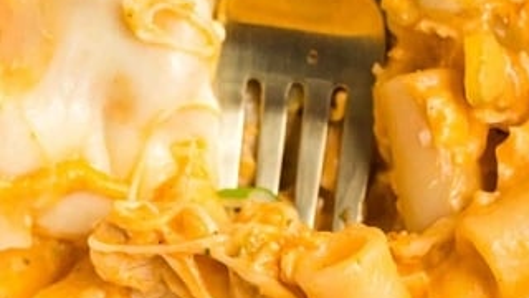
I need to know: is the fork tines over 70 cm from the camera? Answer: No
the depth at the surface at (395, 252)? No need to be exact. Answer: It's roughly 30 cm from the lens.
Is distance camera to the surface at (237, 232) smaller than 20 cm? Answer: No
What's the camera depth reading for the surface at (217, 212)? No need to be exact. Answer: I'd estimate 31 cm.
